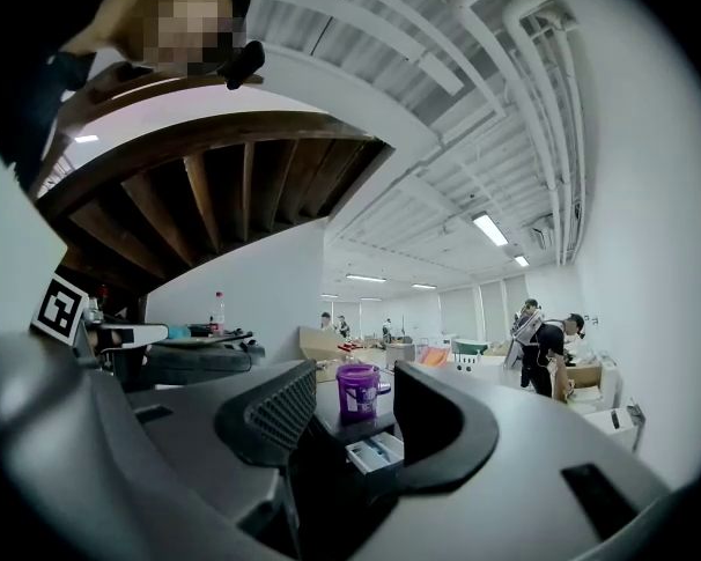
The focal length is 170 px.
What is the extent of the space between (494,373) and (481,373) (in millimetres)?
247

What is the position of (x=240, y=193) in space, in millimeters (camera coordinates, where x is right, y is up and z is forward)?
(-687, 535, 916)

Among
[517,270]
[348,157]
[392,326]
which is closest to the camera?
[348,157]

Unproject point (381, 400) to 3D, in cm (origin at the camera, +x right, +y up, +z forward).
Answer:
(12.9, -51.7, 65.9)

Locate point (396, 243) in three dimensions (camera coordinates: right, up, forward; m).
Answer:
(0.868, 0.706, 3.217)

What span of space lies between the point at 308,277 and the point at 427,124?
1788mm

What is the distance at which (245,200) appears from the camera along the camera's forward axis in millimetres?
1000

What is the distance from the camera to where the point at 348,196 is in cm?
168.7

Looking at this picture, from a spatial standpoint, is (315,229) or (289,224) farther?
(315,229)

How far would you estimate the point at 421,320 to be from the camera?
18.028 feet

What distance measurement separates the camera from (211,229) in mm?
1053

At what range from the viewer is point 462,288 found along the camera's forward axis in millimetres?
4957

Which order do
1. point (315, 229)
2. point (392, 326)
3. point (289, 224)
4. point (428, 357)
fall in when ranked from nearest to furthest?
point (289, 224)
point (315, 229)
point (428, 357)
point (392, 326)

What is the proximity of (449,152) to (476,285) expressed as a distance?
4965mm

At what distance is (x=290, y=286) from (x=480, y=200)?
2.558 metres

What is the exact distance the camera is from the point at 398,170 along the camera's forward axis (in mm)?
1261

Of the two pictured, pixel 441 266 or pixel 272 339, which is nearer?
pixel 272 339

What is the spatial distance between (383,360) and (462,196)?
5167 millimetres

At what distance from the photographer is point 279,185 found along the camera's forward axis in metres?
1.080

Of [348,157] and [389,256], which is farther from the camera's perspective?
[389,256]

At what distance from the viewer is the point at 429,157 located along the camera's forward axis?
1.068 metres

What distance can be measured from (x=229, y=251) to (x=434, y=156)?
193.8cm

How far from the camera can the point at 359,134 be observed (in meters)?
0.903
